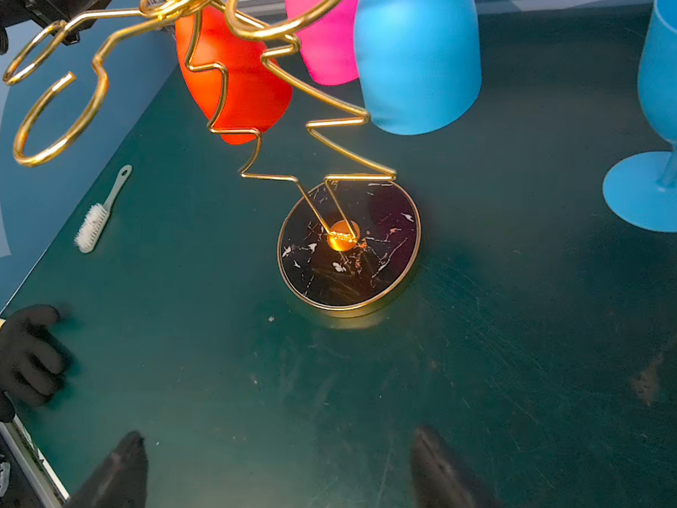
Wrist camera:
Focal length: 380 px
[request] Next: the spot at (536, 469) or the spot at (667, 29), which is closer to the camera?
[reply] Of the spot at (536, 469) and the spot at (667, 29), the lower depth value goes to the spot at (667, 29).
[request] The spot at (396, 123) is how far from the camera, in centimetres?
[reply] The camera's distance to the spot at (396, 123) comes out to 28.4 centimeters.
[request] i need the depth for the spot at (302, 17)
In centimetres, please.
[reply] The depth of the spot at (302, 17) is 11.5 centimeters.
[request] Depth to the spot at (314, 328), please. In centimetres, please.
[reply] The spot at (314, 328) is at a depth of 40.3 centimeters.
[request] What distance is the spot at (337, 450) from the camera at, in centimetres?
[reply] Looking through the camera, the spot at (337, 450) is about 34.7 centimeters away.
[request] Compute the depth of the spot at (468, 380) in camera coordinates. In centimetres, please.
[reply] The camera's distance to the spot at (468, 380) comes out to 34.5 centimeters.
